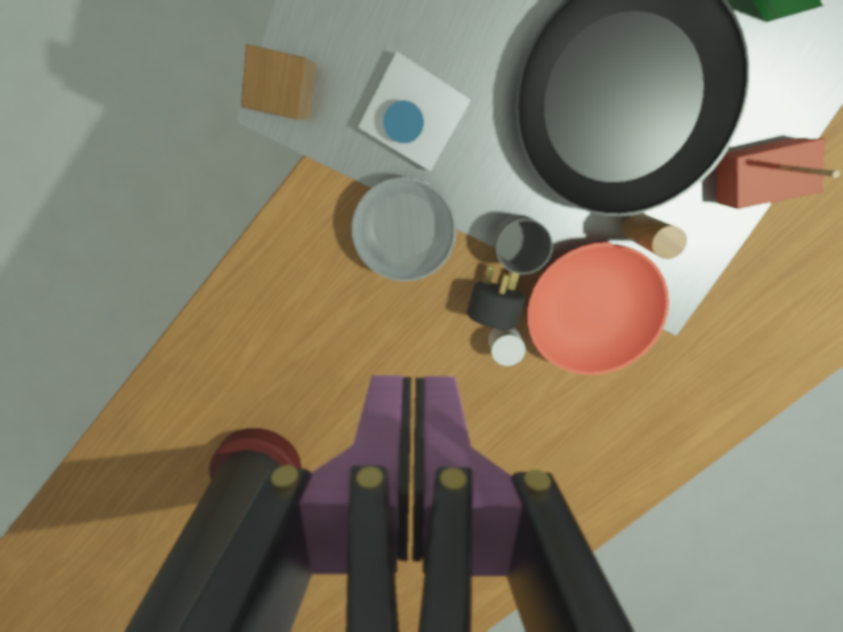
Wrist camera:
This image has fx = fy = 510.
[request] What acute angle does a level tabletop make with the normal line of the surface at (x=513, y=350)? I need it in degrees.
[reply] About 90 deg.
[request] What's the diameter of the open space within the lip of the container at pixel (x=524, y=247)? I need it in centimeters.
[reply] About 4.4 cm.
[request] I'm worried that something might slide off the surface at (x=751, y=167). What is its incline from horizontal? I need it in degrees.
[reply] About 0 deg.
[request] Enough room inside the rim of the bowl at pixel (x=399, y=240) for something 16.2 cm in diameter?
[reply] No.
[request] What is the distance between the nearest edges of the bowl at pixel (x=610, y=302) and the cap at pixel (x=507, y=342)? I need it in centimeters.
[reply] About 0.9 cm.
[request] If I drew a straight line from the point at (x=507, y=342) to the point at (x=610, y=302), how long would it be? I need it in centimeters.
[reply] About 10.2 cm.
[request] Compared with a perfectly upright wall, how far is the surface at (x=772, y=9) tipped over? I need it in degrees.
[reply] About 0 deg.
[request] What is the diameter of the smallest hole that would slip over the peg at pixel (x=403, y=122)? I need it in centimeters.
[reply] About 3.1 cm.
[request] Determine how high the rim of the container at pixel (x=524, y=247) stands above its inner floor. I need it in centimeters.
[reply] About 2.9 cm.
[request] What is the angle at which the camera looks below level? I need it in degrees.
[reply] About 69 deg.
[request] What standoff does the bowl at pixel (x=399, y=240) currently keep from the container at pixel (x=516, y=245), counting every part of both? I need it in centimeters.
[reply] About 3.4 cm.
